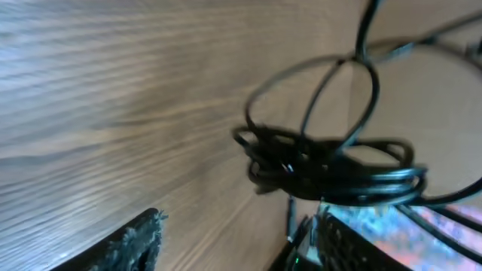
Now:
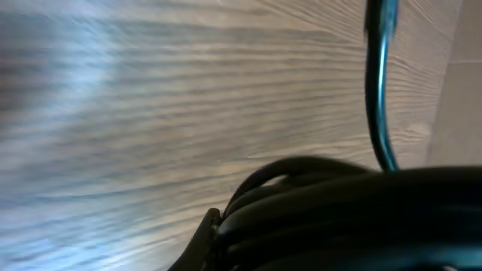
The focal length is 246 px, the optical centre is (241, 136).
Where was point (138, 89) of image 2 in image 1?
[159, 46]
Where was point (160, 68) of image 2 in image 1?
[169, 29]
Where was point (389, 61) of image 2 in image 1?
[315, 13]
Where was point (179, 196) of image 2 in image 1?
[191, 122]
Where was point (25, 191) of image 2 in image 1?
[108, 118]
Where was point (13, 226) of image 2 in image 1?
[106, 141]
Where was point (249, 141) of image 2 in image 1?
[228, 81]
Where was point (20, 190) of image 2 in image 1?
[106, 117]
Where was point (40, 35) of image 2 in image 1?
[102, 11]
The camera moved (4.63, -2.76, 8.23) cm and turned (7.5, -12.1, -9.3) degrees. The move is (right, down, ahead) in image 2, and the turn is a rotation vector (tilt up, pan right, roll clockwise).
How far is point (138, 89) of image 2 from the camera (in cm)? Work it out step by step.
Match in image 1: (159, 46)
Lens distortion: small
Corrected for the turn = (159, 46) rotated by (-7.5, 12.1, 9.3) degrees = (227, 77)
Shift in x = 227 - 138 = 89 px
Pixels from centre = 227 - 241 = -14 px
Depth = (focal length * move right - pixels from centre * move ahead) / shift = (246 * 4.63 - (-14) * 8.23) / 89 = (1138.98 - (-115.22)) / 89 = 1254.2 / 89 = 14.1 cm
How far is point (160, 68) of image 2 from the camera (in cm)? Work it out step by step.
Match in image 1: (169, 29)
Lens distortion: small
Corrected for the turn = (169, 29) rotated by (-7.5, 12.1, 9.3) degrees = (239, 63)
Shift in x = 239 - 160 = 79 px
Pixels from centre = 239 - 241 = -2 px
Depth = (focal length * move right - pixels from centre * move ahead) / shift = (246 * 4.63 - (-2) * 8.23) / 79 = (1138.98 - (-16.46)) / 79 = 1155.44 / 79 = 14.6 cm
